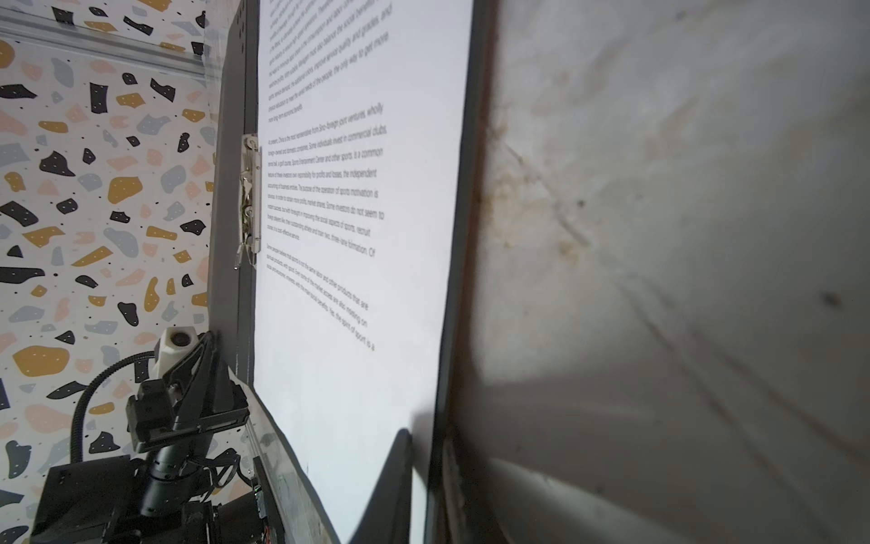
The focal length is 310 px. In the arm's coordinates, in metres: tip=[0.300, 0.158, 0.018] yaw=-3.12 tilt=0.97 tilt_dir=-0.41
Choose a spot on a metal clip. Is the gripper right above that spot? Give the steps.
Metal clip: pixel (249, 178)
Spot straight below the gripper: (425, 443)
Offset right in the image: about -0.201 m
Offset up in the image: about 0.099 m
Image right, in the arm's axes = (cos(yaw), sin(yaw)) = (cos(-3.12), sin(-3.12)) = (-1.000, -0.022)
Image up, in the arm's axes = (-sin(yaw), cos(yaw)) = (0.022, -1.000)
Move = offset right * image right + offset up * image up = -0.201 * (-1.000, -0.022) + 0.099 * (0.022, -1.000) = (0.203, -0.095) m
Target = tip + move = (0.300, 0.158) + (0.203, -0.095) = (0.503, 0.063) m
Distance to move = sqrt(0.203^2 + (-0.095)^2) = 0.224 m
Lined up (within 0.02 m)? 0.224 >= 0.02, so no
